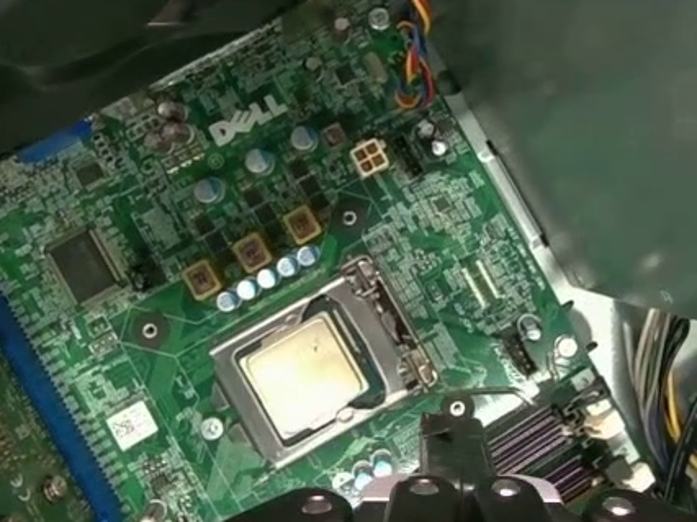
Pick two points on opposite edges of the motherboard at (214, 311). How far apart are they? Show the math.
Actual size ≈ 16.2 cm
Edges: (37, 401), (487, 175)
Size in the image = √((487 - 37)² + (401 - 175)²) = 504 px
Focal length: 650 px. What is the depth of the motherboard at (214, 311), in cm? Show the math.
Distance = focal length · actual size / size in the image = 650 · 16.2 / 504 = 20.9 cm
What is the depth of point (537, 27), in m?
0.151
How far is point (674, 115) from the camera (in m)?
0.117
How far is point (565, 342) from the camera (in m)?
0.225
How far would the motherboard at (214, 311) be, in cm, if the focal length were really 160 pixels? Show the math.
Distance = focal length · actual size / size in the image = 160 · 16.2 / 504 = 5.1 cm
